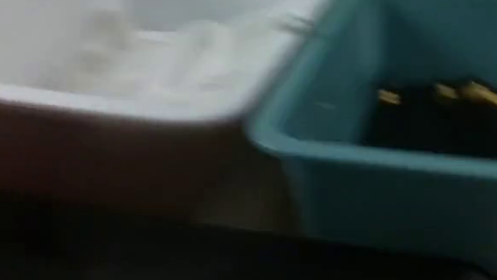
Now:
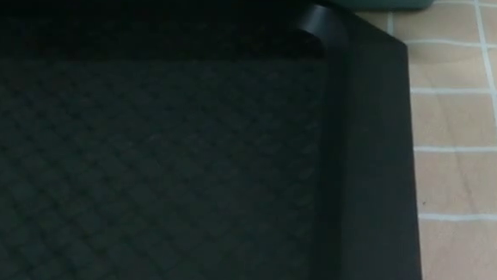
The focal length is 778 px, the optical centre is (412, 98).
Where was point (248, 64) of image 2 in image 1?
out of view
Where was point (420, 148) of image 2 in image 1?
out of view
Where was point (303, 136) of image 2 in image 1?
out of view
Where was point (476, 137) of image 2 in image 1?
out of view
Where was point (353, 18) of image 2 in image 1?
out of view
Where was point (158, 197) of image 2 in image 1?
out of view
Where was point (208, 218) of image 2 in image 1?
out of view
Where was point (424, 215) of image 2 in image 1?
out of view
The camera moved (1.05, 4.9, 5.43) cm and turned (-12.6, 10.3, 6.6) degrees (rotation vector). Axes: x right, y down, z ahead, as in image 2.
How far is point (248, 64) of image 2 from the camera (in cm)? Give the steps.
Same point in image 1: out of view, so can't triangulate
Depth ≈ 38.0 cm
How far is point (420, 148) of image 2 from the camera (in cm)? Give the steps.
Same point in image 1: out of view, so can't triangulate
Depth ≈ 34.7 cm
